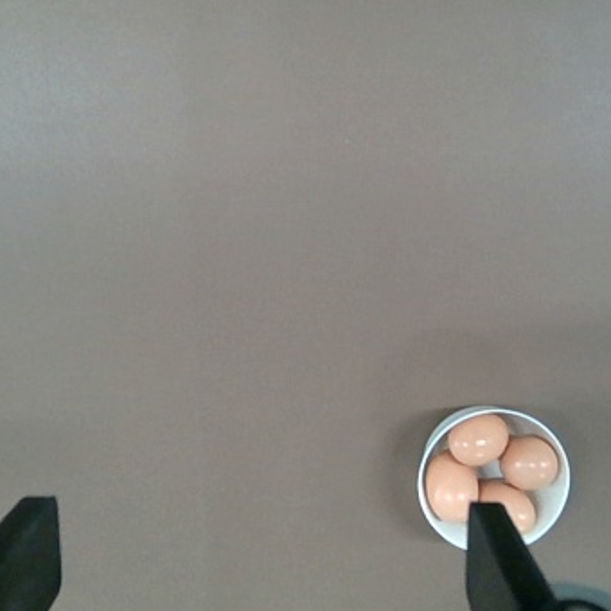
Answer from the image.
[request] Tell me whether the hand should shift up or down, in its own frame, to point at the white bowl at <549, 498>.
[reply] down
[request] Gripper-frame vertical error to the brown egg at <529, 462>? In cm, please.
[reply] down 13.5 centimeters
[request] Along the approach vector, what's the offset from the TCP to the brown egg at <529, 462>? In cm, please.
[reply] about 35.3 centimeters
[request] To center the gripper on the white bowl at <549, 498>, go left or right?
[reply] right
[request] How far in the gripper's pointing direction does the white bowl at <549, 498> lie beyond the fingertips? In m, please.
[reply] about 0.359 meters
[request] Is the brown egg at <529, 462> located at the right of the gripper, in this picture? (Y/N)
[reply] Y
